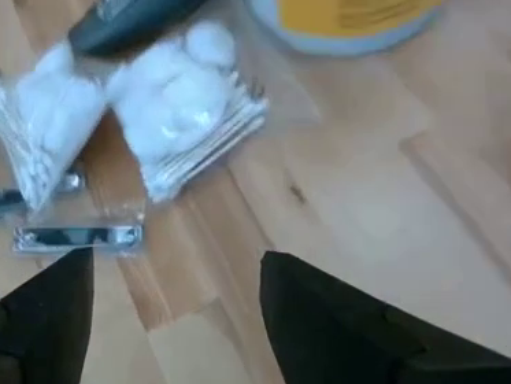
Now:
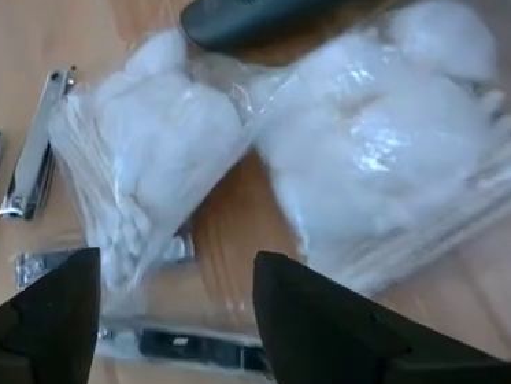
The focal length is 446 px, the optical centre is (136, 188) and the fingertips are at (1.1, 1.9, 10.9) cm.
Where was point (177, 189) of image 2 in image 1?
[67, 139]
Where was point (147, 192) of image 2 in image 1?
[49, 143]
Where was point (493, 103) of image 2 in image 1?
[234, 78]
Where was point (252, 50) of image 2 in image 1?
[115, 53]
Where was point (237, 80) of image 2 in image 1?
[105, 73]
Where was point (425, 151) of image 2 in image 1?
[200, 107]
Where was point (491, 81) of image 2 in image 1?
[233, 65]
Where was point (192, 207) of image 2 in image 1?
[76, 149]
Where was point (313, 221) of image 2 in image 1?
[145, 151]
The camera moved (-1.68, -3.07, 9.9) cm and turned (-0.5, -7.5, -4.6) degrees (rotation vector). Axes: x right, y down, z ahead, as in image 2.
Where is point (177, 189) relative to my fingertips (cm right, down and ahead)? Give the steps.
Same point in image 1: (67, 139)
Lens distortion: small
With the camera's turn undone = (67, 139) rotated by (0.5, 7.5, 4.6) degrees = (130, 133)
Disparity in y = 133 − 189 = -56 px
Pixels from centre = 133 − 188 = -55 px
Depth = (focal length × move down − pixels from centre × move ahead) / disparity = (446 × (-3.07) − (-55) × 9.9) / (-56) = (-1369.22 − (-544.5)) / (-56) = -824.72 / (-56) = 14.7 cm
Right of the camera = (x − centre x) × depth / focal length = (177 − 136) × 14.7 / 446 = 1.4 cm
Down from the camera = (y − centre y) × depth / focal length = (189 − 188) × 14.7 / 446 = 0.0 cm
Offset = (right, down, depth) − fingertips = (1.4, 0.0, 14.7) − (1.1, 1.9, 10.9) = (0.3, -1.9, 3.8) cm
Would the fingertips close on that exact spot? no
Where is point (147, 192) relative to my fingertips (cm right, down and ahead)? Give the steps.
Same point in image 1: (49, 143)
Lens distortion: small
With the camera's turn undone = (49, 143) rotated by (0.5, 7.5, 4.6) degrees = (112, 135)
Disparity in y = 135 − 192 = -57 px
Pixels from centre = 135 − 188 = -53 px
Depth = (focal length × move down − pixels from centre × move ahead) / disparity = (446 × (-3.07) − (-53) × 9.9) / (-57) = (-1369.22 − (-524.7)) / (-57) = -844.52 / (-57) = 14.8 cm
Right of the camera = (x − centre x) × depth / focal length = (147 − 136) × 14.8 / 446 = 0.4 cm
Down from the camera = (y − centre y) × depth / focal length = (192 − 188) × 14.8 / 446 = 0.1 cm
Offset = (right, down, depth) − fingertips = (0.4, 0.1, 14.8) − (1.1, 1.9, 10.9) = (-0.7, -1.8, 3.9) cm
Would the fingertips close on that exact spot? no
